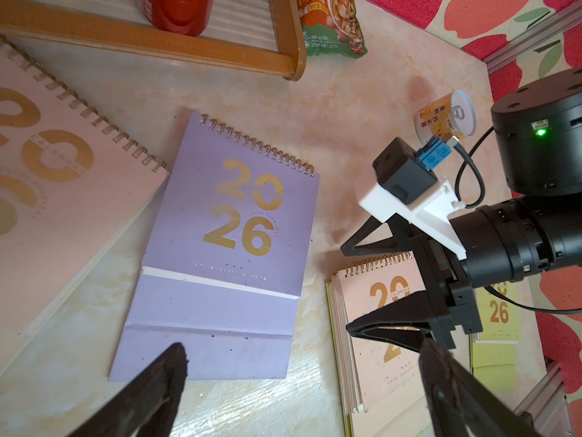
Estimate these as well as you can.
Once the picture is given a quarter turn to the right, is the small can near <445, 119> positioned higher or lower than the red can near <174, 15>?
lower
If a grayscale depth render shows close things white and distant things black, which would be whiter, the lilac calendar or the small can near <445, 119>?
the lilac calendar
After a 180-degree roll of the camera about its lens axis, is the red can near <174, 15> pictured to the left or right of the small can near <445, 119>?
right
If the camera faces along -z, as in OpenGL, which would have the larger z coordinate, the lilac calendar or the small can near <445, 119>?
the lilac calendar
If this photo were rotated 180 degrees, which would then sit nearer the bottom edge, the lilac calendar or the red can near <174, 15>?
the red can
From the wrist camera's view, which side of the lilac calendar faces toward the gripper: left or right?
right
